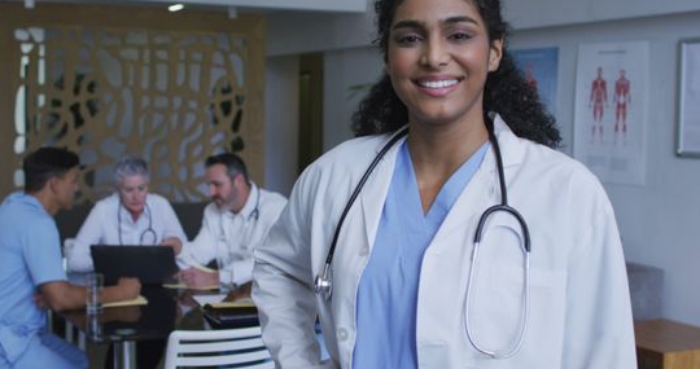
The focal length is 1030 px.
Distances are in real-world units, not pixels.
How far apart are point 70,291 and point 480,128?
257 cm

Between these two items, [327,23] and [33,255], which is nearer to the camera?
[33,255]

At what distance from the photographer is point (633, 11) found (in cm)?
508

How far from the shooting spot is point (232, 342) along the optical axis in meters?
3.38

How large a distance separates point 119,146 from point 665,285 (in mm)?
8169

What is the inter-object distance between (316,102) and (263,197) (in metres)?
4.47

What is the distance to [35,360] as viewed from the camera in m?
3.82

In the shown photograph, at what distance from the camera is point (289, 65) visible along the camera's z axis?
10107 mm

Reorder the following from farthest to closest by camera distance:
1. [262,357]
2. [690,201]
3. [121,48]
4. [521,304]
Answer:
1. [121,48]
2. [690,201]
3. [262,357]
4. [521,304]

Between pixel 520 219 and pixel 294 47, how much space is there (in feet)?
25.5

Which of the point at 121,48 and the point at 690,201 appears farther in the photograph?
the point at 121,48

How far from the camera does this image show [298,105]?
10.1m

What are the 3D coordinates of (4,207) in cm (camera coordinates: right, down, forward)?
(-128, 9, 382)

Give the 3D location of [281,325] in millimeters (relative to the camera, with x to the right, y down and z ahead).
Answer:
(-120, 249, 1817)

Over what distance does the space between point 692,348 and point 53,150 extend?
8.74 feet

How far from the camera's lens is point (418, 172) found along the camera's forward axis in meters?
1.69

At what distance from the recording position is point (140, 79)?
309 inches

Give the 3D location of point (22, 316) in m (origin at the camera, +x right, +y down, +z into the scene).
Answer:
(-1.23, 0.50, 3.85)

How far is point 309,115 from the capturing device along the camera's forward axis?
389 inches

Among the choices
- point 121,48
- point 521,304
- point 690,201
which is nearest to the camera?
point 521,304

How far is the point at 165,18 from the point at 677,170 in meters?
4.24

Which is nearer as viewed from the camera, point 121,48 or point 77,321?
point 77,321

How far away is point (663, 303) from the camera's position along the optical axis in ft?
16.5
